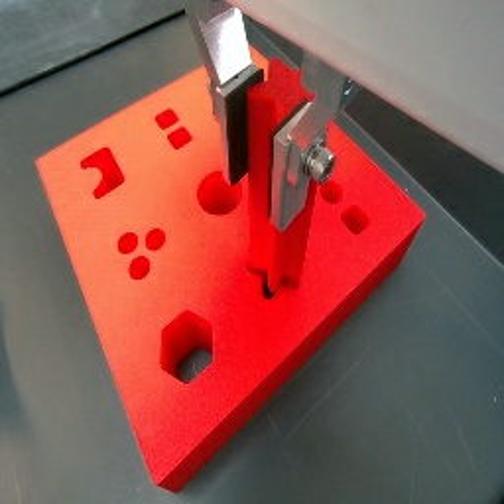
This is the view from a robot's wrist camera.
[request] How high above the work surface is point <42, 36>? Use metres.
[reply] 0.025 meters
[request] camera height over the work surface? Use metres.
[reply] 0.231 meters
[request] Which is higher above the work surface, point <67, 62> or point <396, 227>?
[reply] point <396, 227>
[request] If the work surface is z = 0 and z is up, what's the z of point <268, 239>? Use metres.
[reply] 0.090 meters
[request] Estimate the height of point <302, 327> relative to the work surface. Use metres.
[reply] 0.048 meters
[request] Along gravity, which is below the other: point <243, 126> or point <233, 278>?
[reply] point <233, 278>
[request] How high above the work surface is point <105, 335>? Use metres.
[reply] 0.050 meters
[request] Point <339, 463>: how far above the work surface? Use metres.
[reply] 0.000 meters
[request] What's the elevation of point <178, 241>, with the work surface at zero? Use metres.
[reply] 0.049 meters
